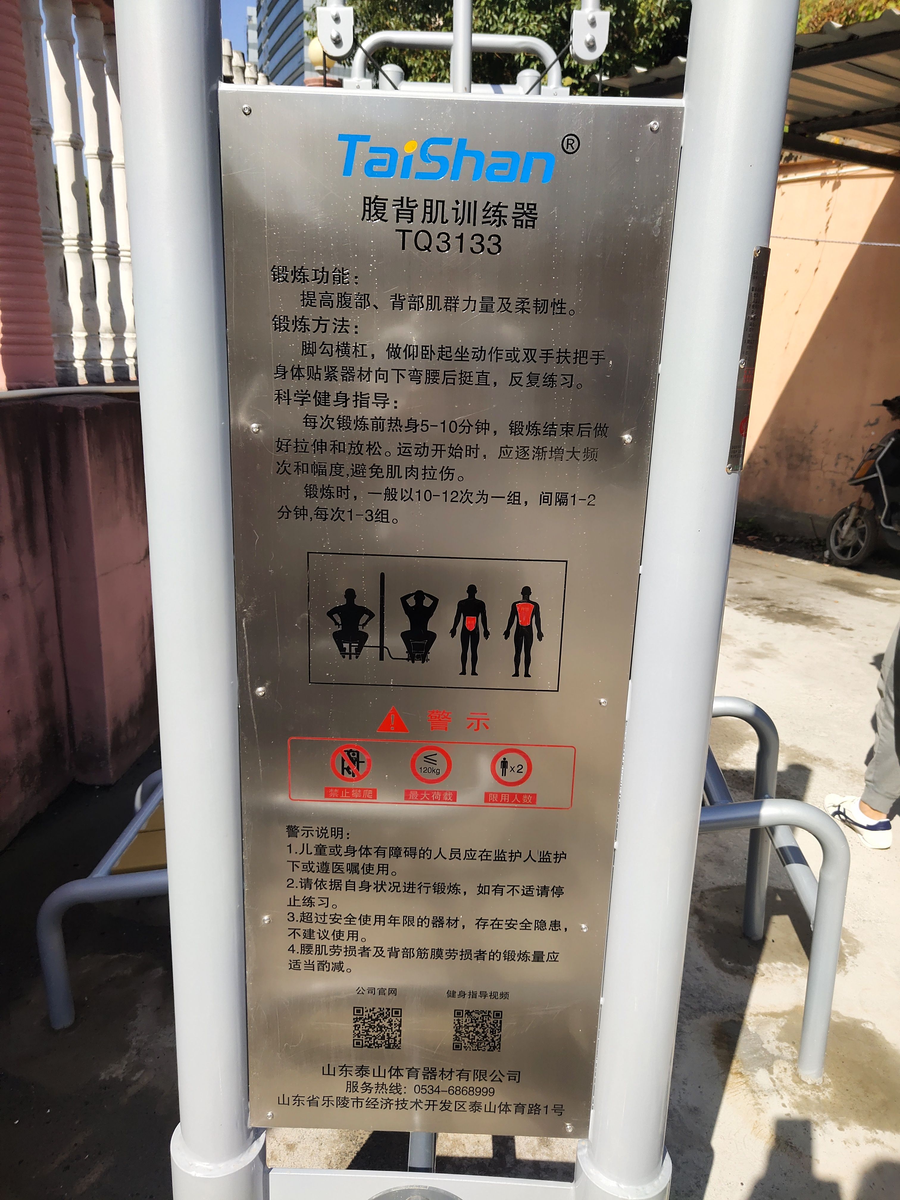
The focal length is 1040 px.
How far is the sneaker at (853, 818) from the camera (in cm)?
306.1
